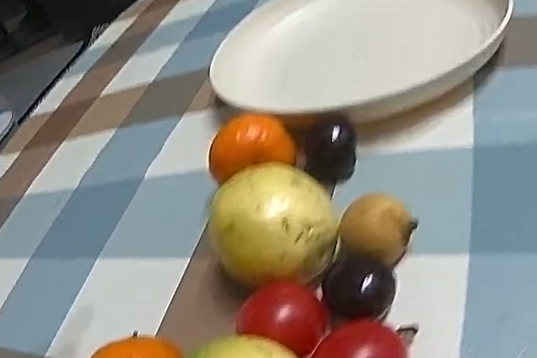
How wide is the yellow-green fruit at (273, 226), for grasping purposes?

about 4.7 cm

